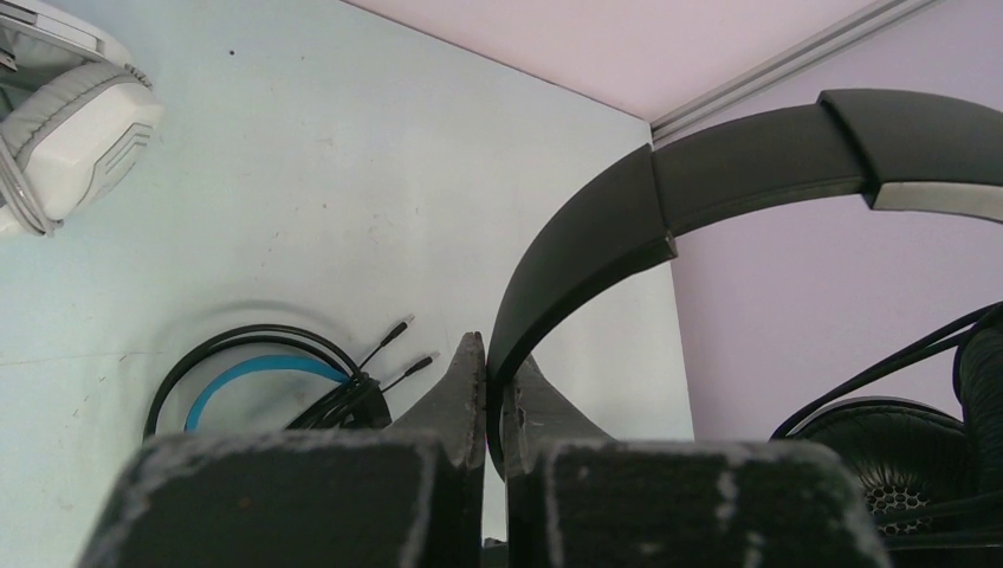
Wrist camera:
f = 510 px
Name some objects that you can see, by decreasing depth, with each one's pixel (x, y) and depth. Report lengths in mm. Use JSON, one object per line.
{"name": "coiled black cable", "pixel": [358, 402], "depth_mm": 439}
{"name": "white headphones", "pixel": [79, 116], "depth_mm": 321}

